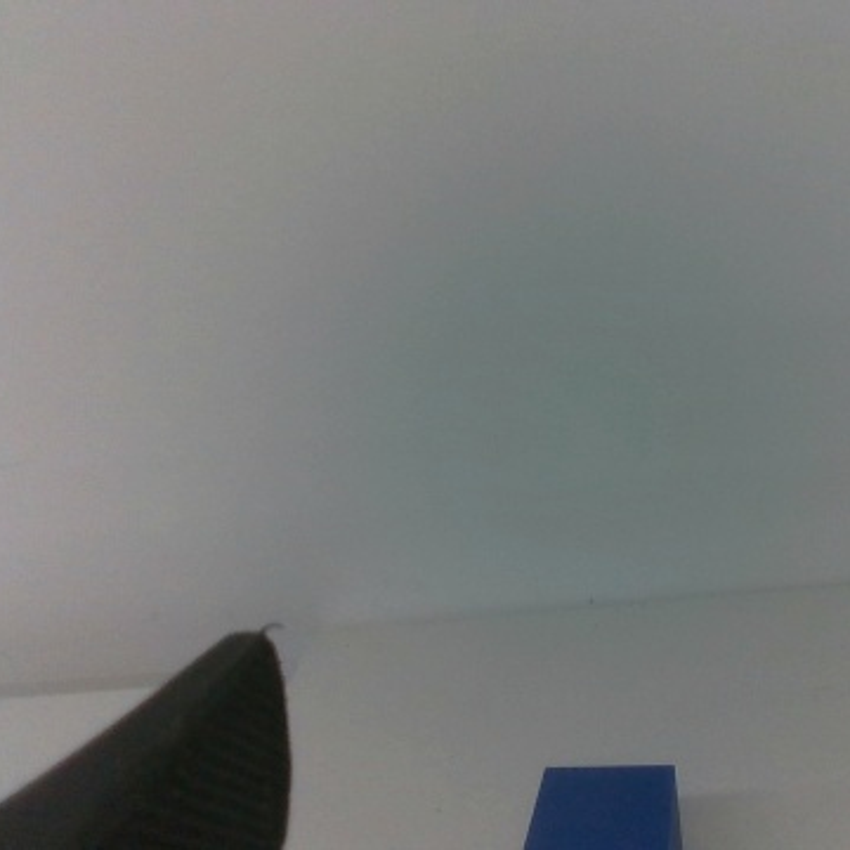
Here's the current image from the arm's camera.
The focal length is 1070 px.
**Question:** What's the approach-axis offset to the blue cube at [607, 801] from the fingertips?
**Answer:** about 0.212 meters

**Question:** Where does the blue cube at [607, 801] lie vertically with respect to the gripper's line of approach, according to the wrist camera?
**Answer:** down by 0.193 meters

